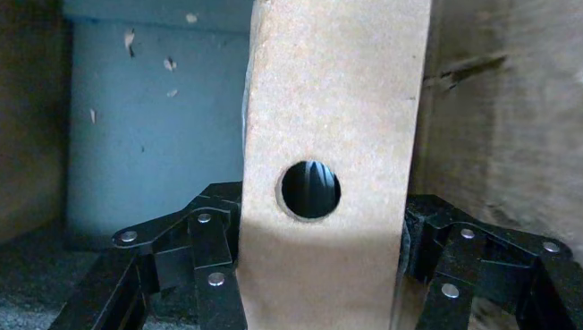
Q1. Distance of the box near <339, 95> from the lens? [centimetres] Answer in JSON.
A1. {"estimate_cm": 11.3}

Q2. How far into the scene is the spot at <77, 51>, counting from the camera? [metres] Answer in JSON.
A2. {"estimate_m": 0.279}

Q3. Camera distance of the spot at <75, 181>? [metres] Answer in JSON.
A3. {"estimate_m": 0.297}

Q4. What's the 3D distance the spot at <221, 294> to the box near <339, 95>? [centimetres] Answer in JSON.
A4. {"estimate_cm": 6.3}

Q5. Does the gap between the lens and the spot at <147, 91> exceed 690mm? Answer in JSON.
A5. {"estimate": false}

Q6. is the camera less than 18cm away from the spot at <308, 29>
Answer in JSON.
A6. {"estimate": true}

